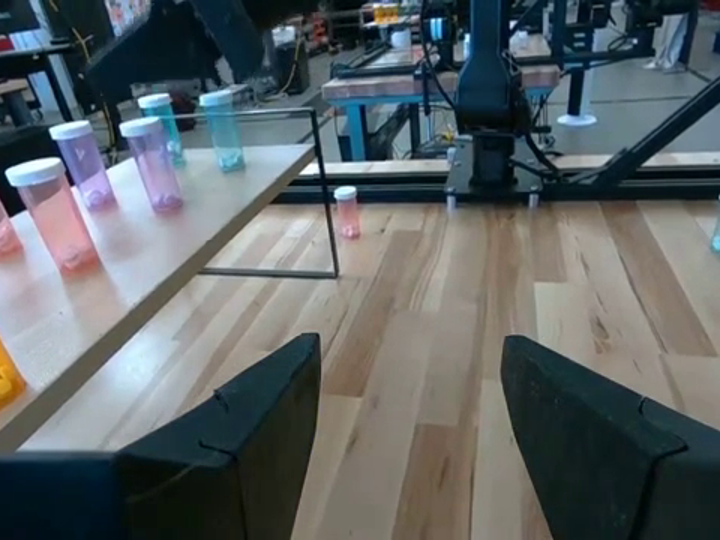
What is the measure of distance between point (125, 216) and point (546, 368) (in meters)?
0.34

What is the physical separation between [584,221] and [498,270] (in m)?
0.16

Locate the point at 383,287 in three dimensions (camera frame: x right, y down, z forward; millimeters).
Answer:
(25, 18, 508)

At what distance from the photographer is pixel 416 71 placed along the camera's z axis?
5.123ft

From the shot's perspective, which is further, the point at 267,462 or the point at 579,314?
the point at 579,314

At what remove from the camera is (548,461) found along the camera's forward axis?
0.274 feet

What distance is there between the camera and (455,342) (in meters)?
0.42

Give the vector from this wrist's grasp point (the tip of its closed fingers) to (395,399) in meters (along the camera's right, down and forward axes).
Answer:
(0.013, 0.079, 0.259)

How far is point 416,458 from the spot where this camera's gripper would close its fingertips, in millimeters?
238

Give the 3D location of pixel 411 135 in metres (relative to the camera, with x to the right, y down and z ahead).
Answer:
(0.281, -0.723, 2.616)

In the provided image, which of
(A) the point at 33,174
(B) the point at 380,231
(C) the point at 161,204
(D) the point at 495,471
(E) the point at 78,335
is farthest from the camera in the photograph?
(B) the point at 380,231

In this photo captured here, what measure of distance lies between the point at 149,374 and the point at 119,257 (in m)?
0.17

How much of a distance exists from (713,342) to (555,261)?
0.17 m

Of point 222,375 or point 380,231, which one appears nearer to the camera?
point 222,375

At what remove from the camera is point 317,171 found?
810 mm

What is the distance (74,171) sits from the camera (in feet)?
1.20

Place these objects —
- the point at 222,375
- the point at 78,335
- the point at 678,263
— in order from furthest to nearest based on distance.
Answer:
1. the point at 678,263
2. the point at 222,375
3. the point at 78,335

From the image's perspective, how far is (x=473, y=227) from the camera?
1.962ft

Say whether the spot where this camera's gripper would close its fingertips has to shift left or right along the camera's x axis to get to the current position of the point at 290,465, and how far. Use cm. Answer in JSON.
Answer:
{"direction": "left", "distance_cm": 2.5}

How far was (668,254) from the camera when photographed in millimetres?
490

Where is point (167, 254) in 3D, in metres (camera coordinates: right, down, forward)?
(-0.115, -0.009, 0.294)

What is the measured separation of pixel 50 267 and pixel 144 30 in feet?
0.51

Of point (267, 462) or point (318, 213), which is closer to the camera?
point (267, 462)

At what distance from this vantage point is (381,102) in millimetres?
1646

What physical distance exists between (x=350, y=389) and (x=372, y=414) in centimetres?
3.3

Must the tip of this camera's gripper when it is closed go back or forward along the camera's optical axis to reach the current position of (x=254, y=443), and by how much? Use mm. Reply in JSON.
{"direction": "back", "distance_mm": 48}

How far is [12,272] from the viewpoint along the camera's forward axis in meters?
0.30
